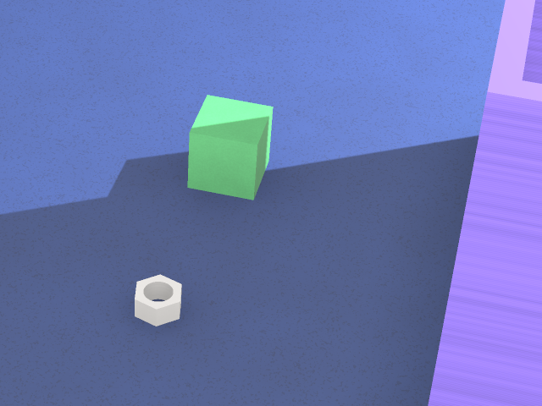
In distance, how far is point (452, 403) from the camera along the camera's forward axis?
430mm

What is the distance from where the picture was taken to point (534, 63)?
27.09 inches

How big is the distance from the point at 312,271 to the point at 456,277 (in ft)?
0.789

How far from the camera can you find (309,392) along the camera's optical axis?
57.9cm

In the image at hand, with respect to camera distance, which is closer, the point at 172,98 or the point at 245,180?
the point at 245,180

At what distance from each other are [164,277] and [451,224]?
0.474 ft

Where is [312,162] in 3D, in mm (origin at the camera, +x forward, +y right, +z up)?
(702, 21, 20)

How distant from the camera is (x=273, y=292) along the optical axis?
0.625 meters

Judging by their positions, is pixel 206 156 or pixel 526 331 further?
pixel 206 156

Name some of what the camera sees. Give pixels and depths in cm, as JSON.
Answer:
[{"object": "nut", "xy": [157, 291], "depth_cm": 61.4}]

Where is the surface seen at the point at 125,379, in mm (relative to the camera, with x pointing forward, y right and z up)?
(579, -59, -72)

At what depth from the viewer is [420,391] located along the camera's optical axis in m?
0.584

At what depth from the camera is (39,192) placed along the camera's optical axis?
670 millimetres

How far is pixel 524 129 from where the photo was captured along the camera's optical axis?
36.6cm

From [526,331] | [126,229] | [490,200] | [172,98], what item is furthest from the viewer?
[172,98]

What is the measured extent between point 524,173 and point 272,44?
0.424 m

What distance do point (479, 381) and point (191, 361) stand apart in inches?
7.57

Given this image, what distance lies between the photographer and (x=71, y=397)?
569 millimetres
